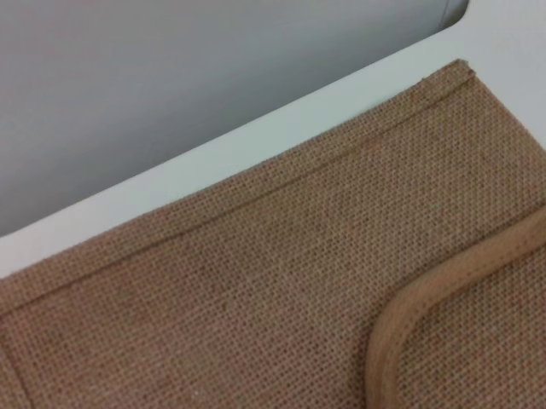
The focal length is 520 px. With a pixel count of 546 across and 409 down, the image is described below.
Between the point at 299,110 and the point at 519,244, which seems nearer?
the point at 519,244

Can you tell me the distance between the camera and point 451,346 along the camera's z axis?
0.23m

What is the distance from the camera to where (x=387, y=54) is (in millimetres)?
368

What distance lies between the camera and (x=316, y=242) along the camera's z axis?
25.2 centimetres

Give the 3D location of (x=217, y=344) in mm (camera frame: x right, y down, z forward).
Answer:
(-21, 59, 224)

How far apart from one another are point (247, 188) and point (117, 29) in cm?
9.5

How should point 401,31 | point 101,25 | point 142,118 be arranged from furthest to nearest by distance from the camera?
point 401,31
point 142,118
point 101,25

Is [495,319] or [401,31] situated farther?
[401,31]

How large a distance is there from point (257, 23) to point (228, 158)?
2.87 inches

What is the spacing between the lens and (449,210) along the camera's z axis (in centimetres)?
26.2

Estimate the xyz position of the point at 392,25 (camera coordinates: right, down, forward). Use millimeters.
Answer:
(84, -121, 348)

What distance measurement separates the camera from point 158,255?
0.24 metres

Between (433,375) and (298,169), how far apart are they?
0.12 meters

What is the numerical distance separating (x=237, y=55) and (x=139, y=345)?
15.9 centimetres

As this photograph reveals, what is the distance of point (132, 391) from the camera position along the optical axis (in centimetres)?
21.3

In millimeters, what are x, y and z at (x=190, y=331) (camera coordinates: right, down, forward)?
(-33, 54, 227)

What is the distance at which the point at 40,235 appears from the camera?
252mm

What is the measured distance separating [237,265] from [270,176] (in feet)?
0.17

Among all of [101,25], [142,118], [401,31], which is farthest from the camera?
[401,31]

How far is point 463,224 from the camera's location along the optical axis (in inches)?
10.15

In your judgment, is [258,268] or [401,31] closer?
[258,268]

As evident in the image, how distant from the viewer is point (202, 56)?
0.27 m

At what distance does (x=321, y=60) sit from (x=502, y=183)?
13.3 cm
